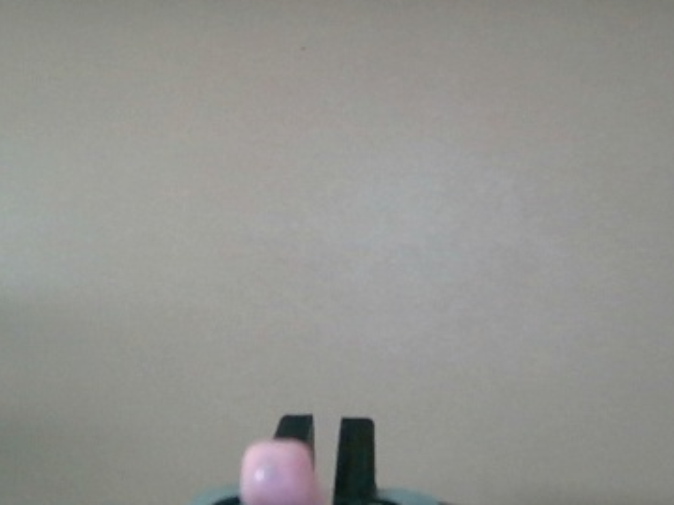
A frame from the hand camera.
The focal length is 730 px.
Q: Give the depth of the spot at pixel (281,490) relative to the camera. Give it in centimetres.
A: 12.0 cm.
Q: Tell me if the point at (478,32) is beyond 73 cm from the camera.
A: No.
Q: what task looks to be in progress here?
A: No clear task is visible, just the gripper in front of a plain surface with a small object near its fingers.
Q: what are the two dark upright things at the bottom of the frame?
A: They look like the black fingers of the gripper.
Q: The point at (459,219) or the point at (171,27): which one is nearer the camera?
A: The point at (459,219).
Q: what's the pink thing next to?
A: It's next to the black gripper fingers.
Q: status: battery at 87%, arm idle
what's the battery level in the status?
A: The battery is at 87%.
